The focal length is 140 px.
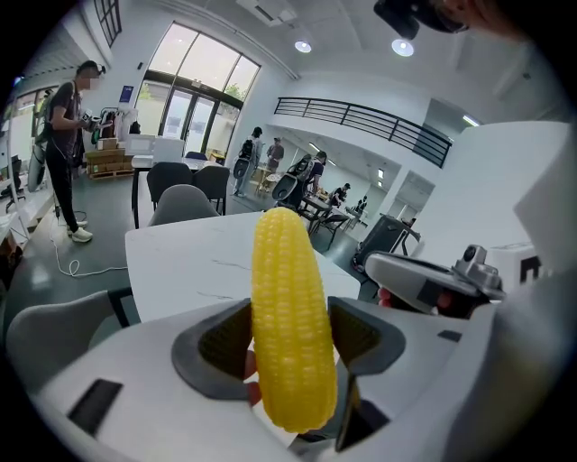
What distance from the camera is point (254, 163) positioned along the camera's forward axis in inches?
106.30

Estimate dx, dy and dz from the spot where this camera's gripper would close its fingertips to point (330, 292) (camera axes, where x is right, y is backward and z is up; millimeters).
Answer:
(144, -359, -176)

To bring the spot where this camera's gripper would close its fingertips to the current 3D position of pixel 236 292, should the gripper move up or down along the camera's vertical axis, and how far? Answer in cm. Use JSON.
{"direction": "down", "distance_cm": 11.2}

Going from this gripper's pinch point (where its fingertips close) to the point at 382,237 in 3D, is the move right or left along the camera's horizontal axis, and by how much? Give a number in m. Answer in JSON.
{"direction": "right", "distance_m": 1.443}

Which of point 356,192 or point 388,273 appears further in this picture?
point 356,192

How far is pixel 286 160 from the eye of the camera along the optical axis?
18.642 feet

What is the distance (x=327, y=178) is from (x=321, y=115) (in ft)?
9.111

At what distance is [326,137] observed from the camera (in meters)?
3.808

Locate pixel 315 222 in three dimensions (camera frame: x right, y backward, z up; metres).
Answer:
(0.556, -2.801, 0.183)

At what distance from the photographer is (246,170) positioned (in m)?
2.646

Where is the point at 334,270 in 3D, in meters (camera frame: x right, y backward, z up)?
(0.212, -0.603, -0.182)

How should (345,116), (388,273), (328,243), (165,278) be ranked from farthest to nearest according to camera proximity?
1. (345,116)
2. (328,243)
3. (165,278)
4. (388,273)

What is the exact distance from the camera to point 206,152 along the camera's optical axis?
415.4cm

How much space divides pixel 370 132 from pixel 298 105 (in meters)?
2.911

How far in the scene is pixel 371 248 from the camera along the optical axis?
2010mm

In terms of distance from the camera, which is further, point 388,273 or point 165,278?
point 165,278

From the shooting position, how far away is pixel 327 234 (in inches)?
124.71

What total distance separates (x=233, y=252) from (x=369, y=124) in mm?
4488

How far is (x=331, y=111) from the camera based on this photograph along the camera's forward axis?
3.341m

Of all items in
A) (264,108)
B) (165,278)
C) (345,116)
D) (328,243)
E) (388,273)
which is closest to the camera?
(388,273)

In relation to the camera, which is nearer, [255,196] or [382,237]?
[382,237]

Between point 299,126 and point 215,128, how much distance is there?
299.9 cm

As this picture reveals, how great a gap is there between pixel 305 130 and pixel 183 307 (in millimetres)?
5131

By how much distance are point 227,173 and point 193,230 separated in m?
1.194

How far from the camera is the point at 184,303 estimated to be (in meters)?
0.245

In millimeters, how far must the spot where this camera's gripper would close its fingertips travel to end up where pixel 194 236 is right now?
474

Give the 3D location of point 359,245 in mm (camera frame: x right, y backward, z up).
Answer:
(1562, -2839, -330)
